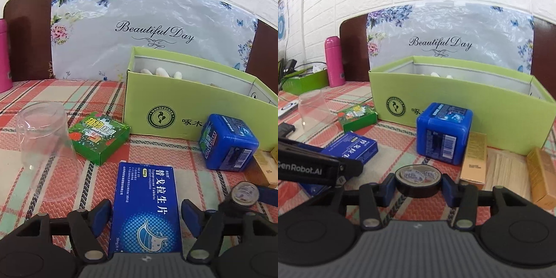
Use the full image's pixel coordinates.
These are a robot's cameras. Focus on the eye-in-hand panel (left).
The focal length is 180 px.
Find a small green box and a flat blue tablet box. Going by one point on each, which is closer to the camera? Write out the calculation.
Small green box: at (99, 136), depth ≈ 20.3 cm
Flat blue tablet box: at (146, 203), depth ≈ 14.1 cm
Comparison: 14.1 < 20.3
Closer: flat blue tablet box
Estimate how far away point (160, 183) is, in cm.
15.9
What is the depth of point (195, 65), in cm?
30.9
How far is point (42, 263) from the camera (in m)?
0.049
